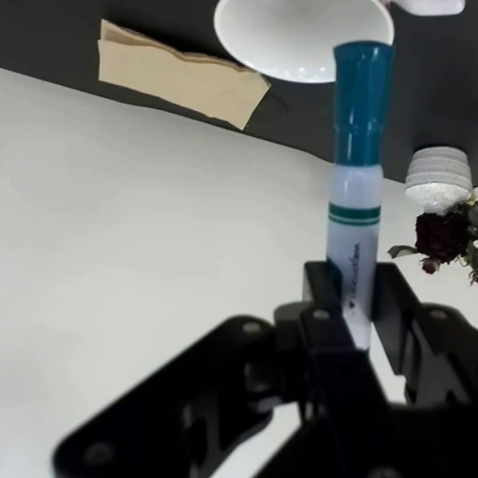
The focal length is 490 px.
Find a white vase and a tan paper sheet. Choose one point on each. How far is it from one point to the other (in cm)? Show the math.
White vase: pixel (438, 183), depth: about 56.9 cm
Tan paper sheet: pixel (199, 81), depth: about 49.7 cm
Gap in the image plane: about 28.6 cm
Depth gap = 56.9 - 49.7 = 7.2 cm
Total distance = sqrt(gap in the image plane^2 + depth gap^2) = sqrt(28.6^2 + 7.2^2) = 29.5 cm
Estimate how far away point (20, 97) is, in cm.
59.8
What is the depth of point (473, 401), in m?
0.089
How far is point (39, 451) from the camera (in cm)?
60.7
